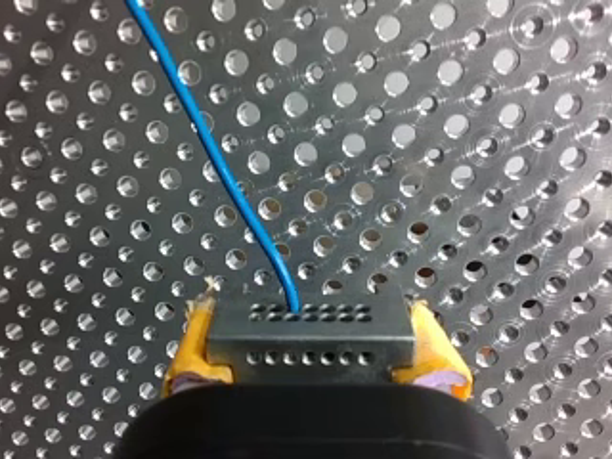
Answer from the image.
The actual distance between the point at <519, 259> and the table @ <565, 144> is close to 0.048 m.
The actual distance between the point at <511, 345> and the connector @ <310, 331> is close to 0.165 m.
The actual distance between the point at <423, 129> and the point at <565, 106> is close to 0.052 m.
The actual distance between the point at <339, 394> and the point at <16, 132> is close to 0.226 m.
In the depth comparison of the connector @ <310, 331> and the point at <519, 259>, the closer one is the connector @ <310, 331>.
